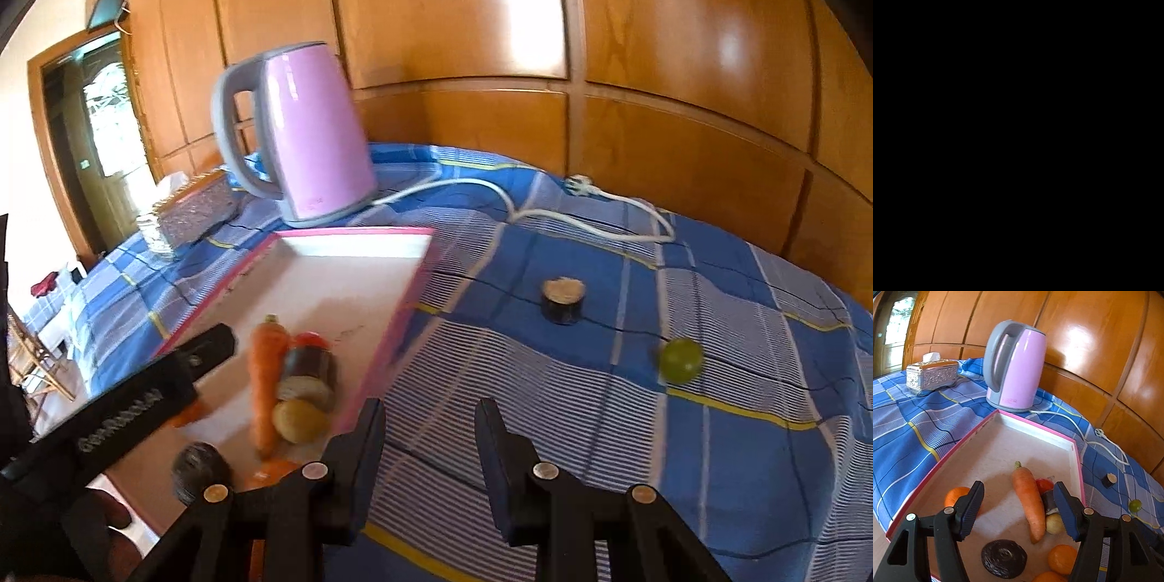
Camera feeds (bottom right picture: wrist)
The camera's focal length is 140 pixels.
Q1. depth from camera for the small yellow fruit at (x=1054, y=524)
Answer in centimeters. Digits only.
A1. 12.7

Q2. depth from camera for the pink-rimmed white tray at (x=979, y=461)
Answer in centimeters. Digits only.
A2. 20.0

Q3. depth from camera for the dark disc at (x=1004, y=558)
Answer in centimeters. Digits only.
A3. 8.4

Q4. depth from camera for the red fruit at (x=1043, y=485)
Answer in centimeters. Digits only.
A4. 16.9

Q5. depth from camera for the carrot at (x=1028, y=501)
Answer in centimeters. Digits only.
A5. 14.4

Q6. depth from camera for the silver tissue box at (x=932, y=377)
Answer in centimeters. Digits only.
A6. 34.1

